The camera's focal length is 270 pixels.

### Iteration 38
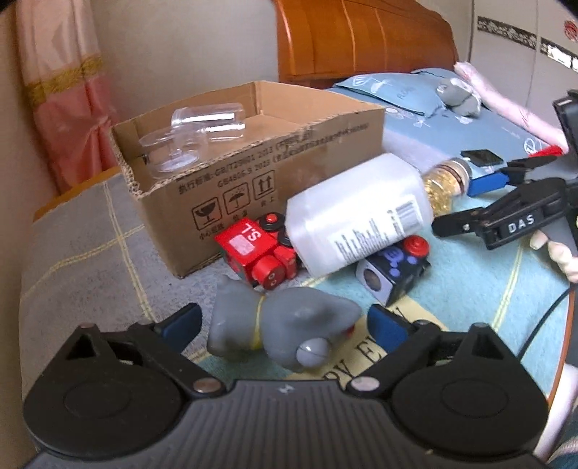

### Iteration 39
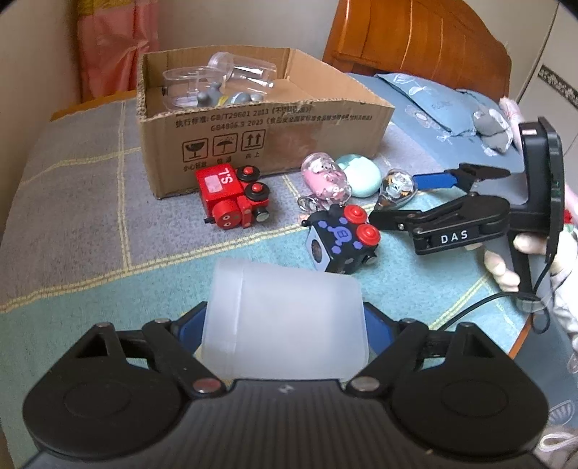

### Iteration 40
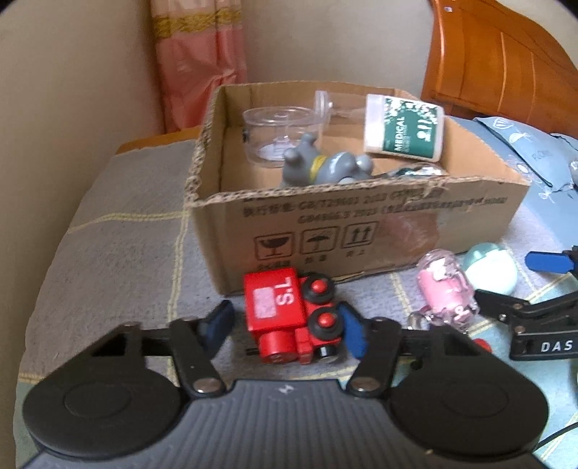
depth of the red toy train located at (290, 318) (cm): 13
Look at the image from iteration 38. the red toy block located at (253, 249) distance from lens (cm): 17
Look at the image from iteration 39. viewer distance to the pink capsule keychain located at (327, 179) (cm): 23
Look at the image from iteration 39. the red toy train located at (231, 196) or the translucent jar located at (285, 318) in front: translucent jar
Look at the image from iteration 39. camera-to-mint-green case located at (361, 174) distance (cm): 25
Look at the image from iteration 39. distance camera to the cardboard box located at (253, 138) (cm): 20
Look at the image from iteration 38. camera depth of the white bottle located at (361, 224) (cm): 14
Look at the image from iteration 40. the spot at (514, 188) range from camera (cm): 14
